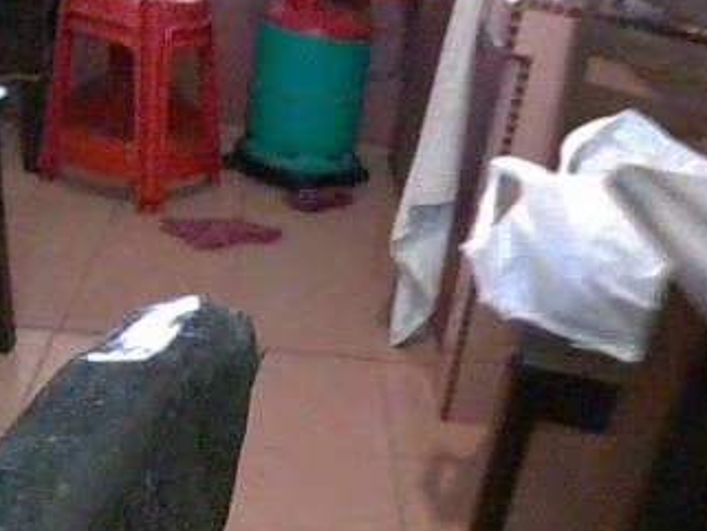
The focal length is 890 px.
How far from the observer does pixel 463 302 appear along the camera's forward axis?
4.618 ft

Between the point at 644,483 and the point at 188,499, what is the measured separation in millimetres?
475

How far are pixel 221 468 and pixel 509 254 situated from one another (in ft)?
2.83

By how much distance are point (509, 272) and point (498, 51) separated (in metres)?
0.45

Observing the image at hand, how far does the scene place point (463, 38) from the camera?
1380 mm

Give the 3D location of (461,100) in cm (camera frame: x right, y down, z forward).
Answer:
(17.3, -25.9, 141.4)

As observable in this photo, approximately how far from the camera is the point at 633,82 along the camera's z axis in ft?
3.83

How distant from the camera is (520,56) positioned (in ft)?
3.93

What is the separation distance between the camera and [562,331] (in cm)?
92.3

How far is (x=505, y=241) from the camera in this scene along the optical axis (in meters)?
0.94

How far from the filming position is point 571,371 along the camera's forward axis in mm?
879

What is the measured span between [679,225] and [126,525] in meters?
0.43

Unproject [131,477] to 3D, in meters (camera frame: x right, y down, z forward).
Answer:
(-0.017, 0.016, 0.070)

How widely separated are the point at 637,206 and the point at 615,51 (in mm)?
718

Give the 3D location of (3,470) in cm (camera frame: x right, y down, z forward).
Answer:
(-2.5, 1.5, 6.9)

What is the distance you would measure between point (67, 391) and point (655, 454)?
0.47 m

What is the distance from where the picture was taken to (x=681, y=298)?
0.46m

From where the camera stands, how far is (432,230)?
4.988 ft
